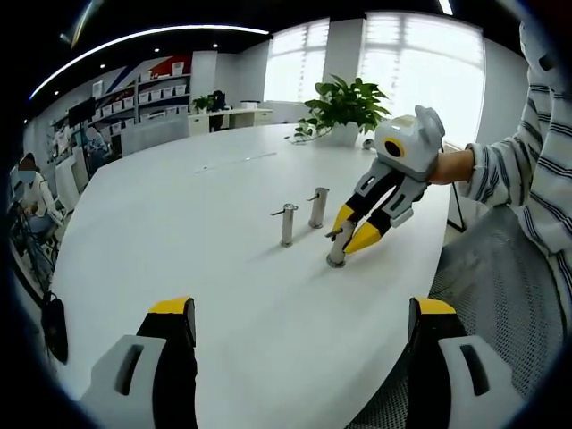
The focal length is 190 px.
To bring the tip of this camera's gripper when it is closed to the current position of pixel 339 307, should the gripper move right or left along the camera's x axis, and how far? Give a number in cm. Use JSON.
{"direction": "right", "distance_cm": 4.3}

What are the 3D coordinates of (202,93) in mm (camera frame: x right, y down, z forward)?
(-2499, -3251, 3682)

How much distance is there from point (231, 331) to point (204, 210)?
0.235m

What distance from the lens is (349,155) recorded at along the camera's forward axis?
2.364ft

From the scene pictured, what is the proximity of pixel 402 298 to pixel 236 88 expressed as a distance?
571.8 cm

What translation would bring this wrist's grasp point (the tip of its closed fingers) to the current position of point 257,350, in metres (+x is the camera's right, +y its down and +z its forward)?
(-0.042, 0.069, 0.031)

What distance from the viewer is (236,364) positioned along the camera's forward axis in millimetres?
131

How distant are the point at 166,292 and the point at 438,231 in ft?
1.653

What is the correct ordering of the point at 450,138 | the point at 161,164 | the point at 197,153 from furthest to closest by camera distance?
the point at 450,138 → the point at 197,153 → the point at 161,164

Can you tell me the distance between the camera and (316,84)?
763 mm

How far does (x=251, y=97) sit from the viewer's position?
12.765 feet

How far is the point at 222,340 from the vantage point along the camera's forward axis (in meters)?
0.148

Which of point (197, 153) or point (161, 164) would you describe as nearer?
point (161, 164)

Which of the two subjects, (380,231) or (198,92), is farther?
(198,92)

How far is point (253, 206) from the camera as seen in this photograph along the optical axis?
0.348 metres

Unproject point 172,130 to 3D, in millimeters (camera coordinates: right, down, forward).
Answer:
(-717, -500, 814)

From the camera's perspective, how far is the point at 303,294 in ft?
0.682

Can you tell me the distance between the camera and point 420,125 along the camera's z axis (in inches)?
6.12

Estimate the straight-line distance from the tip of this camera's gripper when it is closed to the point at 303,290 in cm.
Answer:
10.1

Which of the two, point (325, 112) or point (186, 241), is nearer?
point (186, 241)

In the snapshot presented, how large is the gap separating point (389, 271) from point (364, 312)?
8.4 cm

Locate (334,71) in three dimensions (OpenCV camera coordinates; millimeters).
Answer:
(553, -2225, 2217)

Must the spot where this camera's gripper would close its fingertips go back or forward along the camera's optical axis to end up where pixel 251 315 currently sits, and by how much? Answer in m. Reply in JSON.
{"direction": "forward", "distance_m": 0.063}

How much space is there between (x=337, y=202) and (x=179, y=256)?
0.311m

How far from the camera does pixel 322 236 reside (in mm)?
297

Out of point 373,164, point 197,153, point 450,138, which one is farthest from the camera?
point 450,138

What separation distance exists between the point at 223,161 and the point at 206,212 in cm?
28.4
